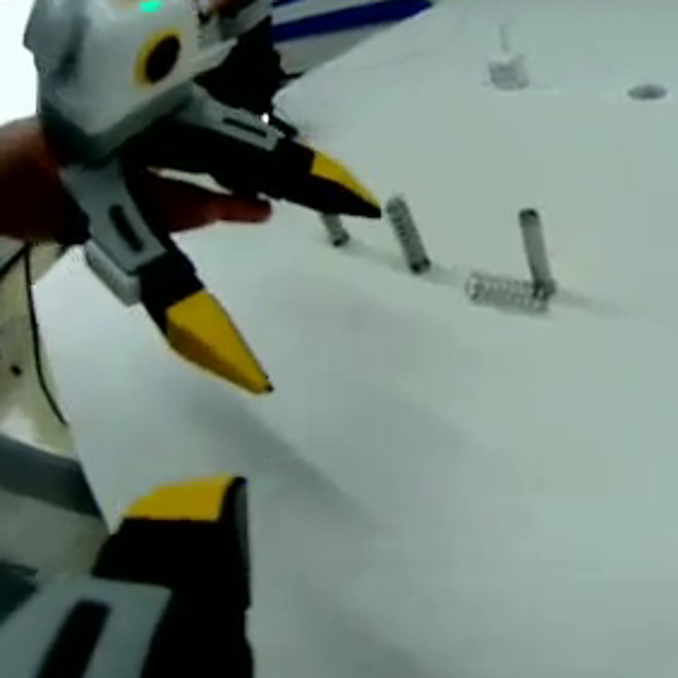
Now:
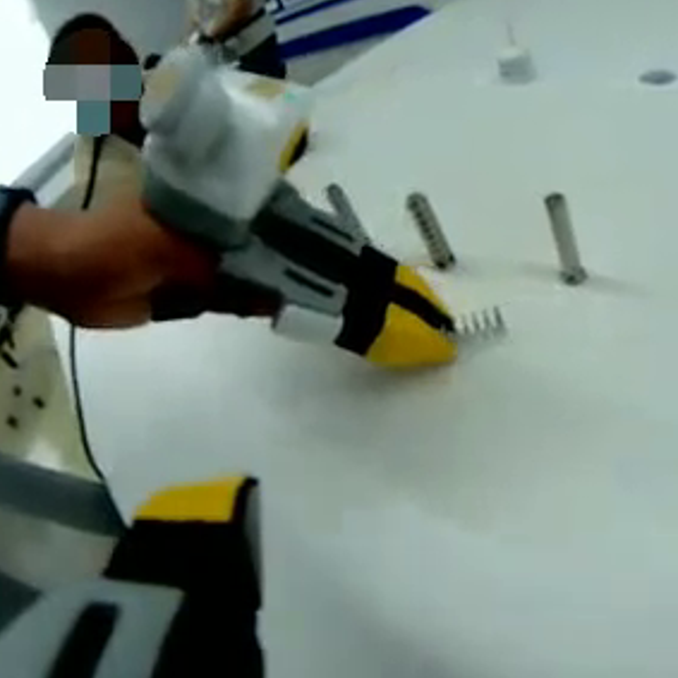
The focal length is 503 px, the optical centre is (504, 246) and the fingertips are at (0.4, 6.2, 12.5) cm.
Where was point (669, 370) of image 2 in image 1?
[634, 388]
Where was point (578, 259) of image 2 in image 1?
[549, 274]
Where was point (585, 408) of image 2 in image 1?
[558, 419]
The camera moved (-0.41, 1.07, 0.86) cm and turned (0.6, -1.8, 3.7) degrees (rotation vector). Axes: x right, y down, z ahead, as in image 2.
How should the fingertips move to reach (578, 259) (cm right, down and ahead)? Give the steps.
Match in image 1: (549, 274)
Lens distortion: small
Without the rotation = (549, 274) rotated by (-0.6, 1.8, -3.7) degrees = (567, 276)
Parallax in y = 276 - 259 = 17 px
Pixels from centre = 276 - 246 = 30 px
Depth = (focal length × move down - pixels from centre × move ahead) / parallax = (503 × 1.07 - 30 × 0.86) / 17 = (538.21 - 25.8) / 17 = 512.41 / 17 = 30.1 cm
Right of the camera = (x - centre x) × depth / focal length = (578 - 504) × 30.1 / 503 = 4.4 cm
Down from the camera = (y - centre y) × depth / focal length = (259 - 246) × 30.1 / 503 = 0.8 cm
From the fingertips = (right, down, depth) - fingertips = (4.4, 0.8, 30.1) - (0.4, 6.2, 12.5) = (4.0, -5.4, 17.6) cm
Would the fingertips close on that exact spot? no
